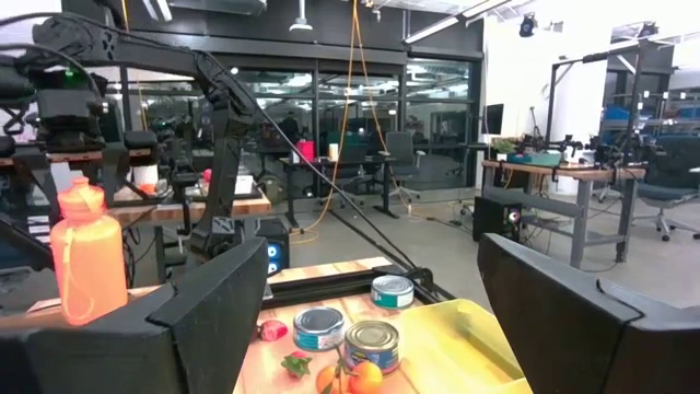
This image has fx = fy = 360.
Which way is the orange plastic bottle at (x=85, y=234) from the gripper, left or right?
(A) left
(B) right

(A) left

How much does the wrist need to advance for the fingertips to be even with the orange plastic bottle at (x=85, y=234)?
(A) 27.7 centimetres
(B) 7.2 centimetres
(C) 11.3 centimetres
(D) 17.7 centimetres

(A) 27.7 centimetres

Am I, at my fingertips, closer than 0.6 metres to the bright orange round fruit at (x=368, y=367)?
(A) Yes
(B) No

(A) Yes

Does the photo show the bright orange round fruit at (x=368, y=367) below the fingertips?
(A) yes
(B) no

(A) yes

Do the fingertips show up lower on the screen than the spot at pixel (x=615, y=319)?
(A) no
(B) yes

(A) no

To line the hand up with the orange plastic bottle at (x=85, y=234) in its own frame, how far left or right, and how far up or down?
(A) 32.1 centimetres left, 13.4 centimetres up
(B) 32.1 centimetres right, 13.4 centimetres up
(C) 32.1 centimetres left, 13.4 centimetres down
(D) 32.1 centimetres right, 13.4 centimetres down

(C) 32.1 centimetres left, 13.4 centimetres down

